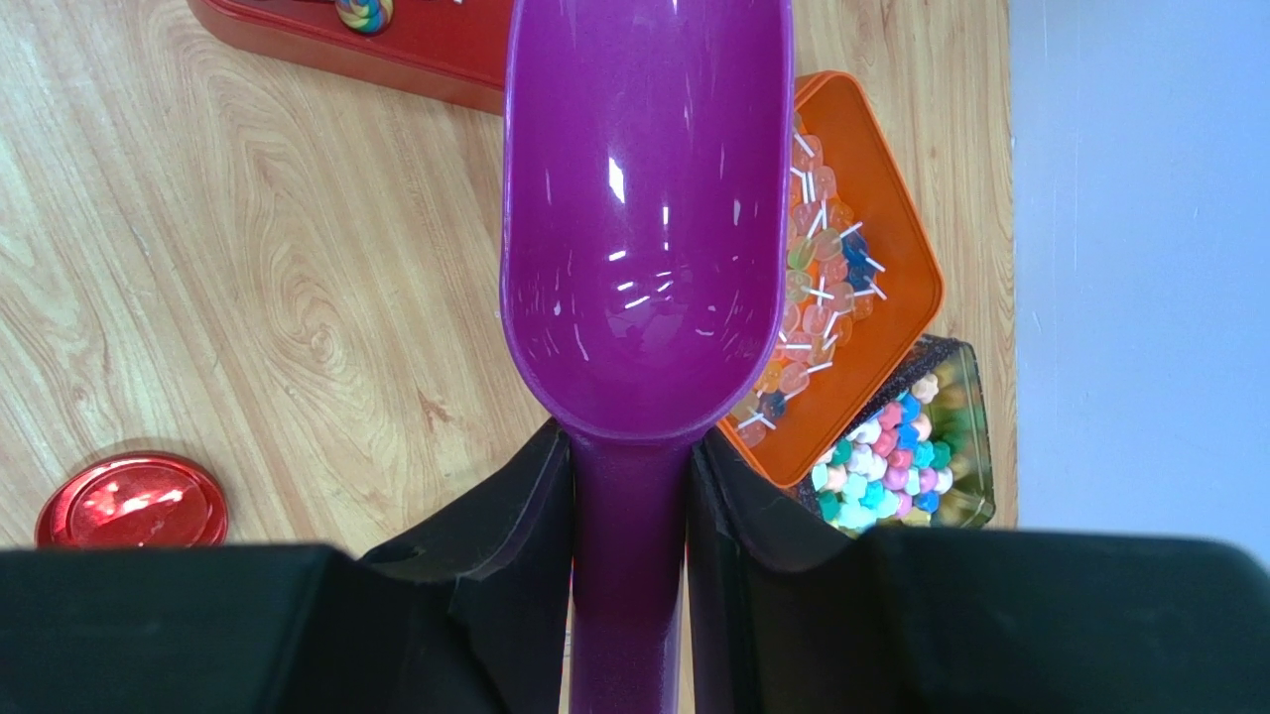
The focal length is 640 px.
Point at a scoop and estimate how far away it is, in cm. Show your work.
Position in the image: (650, 80)
Opposite edges: (511, 352), (765, 358)
Apparent size = √((765 − 511)² + (358 − 352)²) = 254 px
Real size ≈ 4.0 cm
Distance = focal length × real size ÷ apparent size = 640 × 4.0 ÷ 254 = 10.1 cm
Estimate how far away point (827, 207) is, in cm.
42.8
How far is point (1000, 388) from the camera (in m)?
0.587
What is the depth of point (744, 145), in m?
0.099
